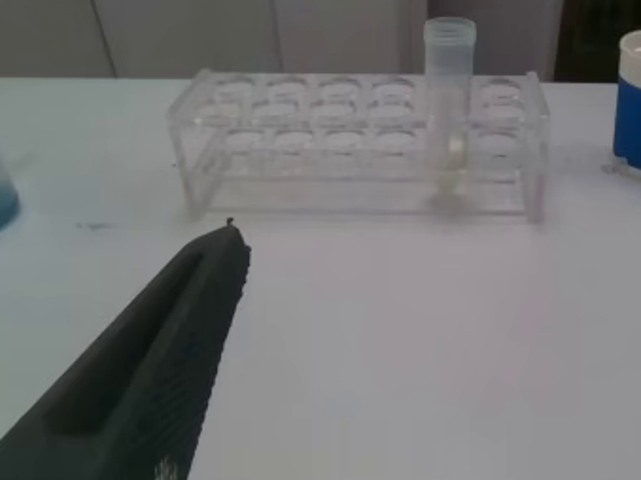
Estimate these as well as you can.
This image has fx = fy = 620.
**How far back from the lens is pixel (104,31) (m)? Number only.**
1.500

**Distance of pixel (390,437) from the lens (m)? Number only.**
0.272

**Roughly how far is the white-pigment tube @ (450,104) from pixel (36,358) in the actual scene (m)? Number only.**
0.269

